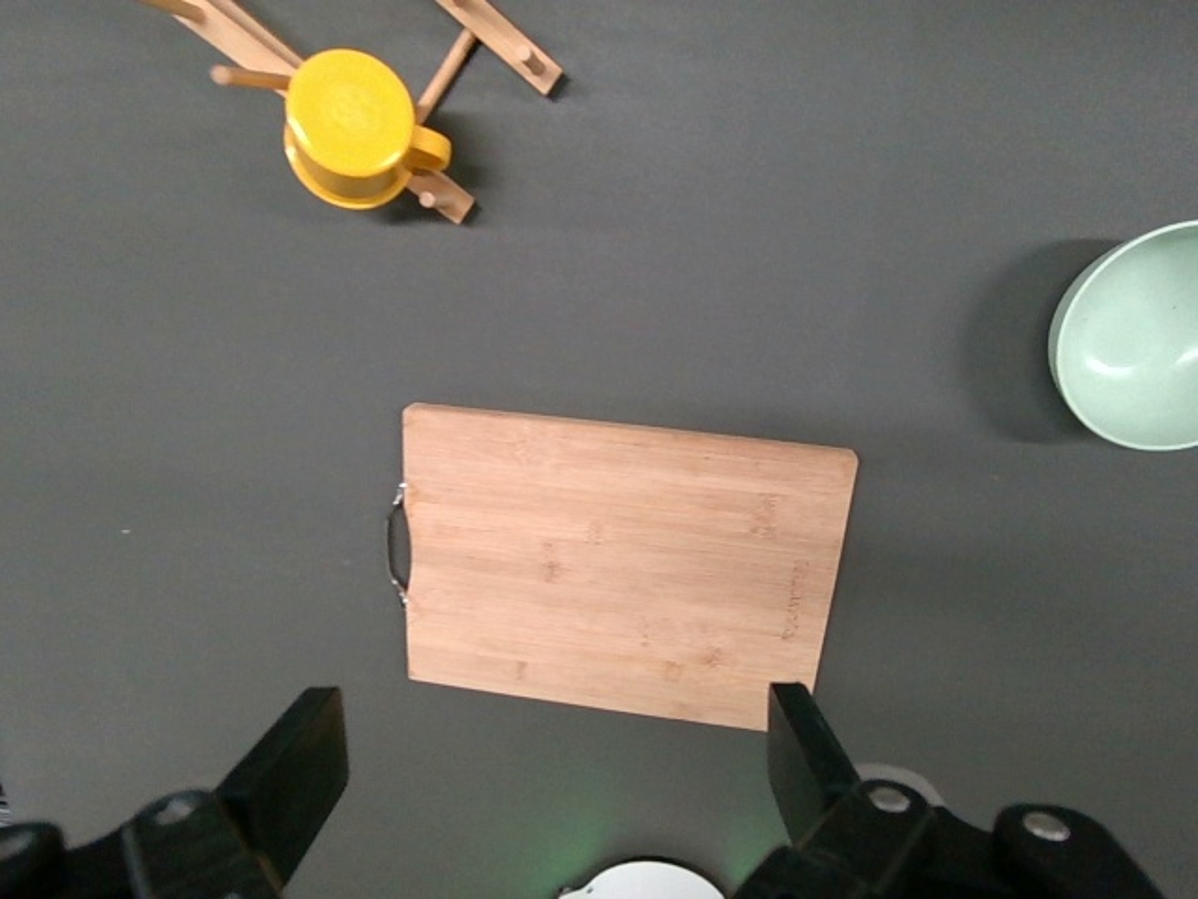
Operator: From where this photo was taken, how far away is the wooden cutting board?
Robot: 55.5 centimetres.
Operator: Do you know how wide the wooden cutting board is?
Robot: Around 32.3 centimetres across.
